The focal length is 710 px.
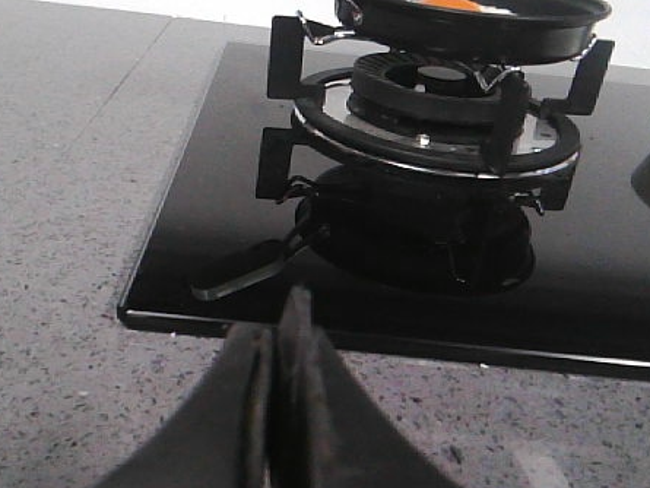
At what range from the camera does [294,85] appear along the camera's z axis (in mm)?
430

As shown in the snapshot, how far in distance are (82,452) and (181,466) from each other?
0.453 ft

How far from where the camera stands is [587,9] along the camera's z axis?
426mm

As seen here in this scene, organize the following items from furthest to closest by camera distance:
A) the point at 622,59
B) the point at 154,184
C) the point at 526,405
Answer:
the point at 622,59 → the point at 154,184 → the point at 526,405

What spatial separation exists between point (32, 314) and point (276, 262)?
9.4 centimetres

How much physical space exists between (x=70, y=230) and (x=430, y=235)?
0.513 ft

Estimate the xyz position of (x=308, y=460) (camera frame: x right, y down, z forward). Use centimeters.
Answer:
(-0.2, 2.3, 7.7)

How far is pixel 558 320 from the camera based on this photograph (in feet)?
0.908

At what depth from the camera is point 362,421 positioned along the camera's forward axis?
0.270ft

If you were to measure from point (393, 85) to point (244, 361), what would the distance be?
0.331 metres

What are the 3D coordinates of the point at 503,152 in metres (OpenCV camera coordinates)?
(0.096, -0.050, 0.392)

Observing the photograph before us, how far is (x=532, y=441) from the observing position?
222 mm

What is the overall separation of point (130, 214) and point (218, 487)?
26.4 cm

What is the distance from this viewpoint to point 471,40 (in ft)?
1.186

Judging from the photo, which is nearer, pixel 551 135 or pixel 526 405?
pixel 526 405

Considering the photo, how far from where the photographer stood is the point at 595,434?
9.04 inches

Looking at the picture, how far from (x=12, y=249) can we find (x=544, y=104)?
35.3 centimetres

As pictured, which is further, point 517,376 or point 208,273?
point 208,273

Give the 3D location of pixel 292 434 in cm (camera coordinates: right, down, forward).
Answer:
(-0.4, 2.5, 9.4)

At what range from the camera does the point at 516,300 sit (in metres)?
0.285

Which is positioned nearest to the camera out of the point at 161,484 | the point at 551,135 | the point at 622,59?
the point at 161,484

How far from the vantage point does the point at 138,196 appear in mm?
331

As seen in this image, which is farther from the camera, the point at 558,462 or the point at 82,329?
the point at 82,329
